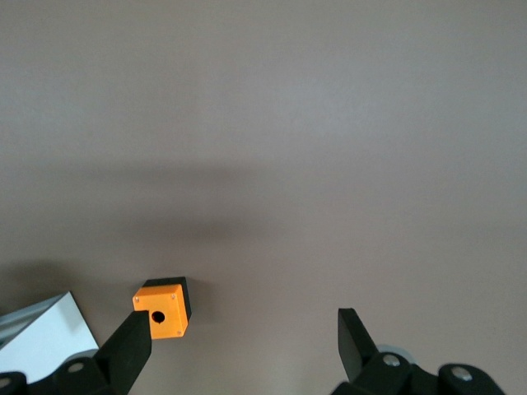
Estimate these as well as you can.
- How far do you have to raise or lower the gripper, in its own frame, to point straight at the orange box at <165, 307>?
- Down 0.154 metres.
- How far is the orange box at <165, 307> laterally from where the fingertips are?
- Left 0.147 metres.
